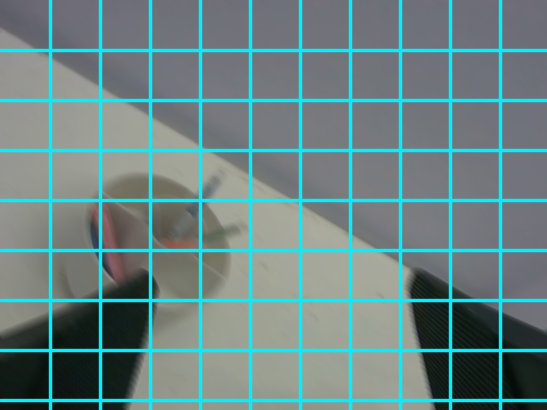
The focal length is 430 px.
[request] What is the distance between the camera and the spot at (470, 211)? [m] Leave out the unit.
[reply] 0.779
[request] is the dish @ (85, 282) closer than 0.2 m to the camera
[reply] no
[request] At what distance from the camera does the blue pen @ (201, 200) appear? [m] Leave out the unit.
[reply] 0.416
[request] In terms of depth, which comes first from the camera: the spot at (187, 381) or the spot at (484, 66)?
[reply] spot at (187, 381)
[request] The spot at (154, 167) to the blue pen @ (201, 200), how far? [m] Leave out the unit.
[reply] 0.201
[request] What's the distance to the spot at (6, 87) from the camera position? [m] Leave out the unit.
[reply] 0.513
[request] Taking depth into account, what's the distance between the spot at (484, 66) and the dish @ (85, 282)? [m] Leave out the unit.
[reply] 0.554
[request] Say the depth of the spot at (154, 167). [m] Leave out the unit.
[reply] 0.589
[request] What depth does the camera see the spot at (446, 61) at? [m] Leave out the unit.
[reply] 0.568
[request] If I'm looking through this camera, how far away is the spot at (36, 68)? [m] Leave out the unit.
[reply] 0.556
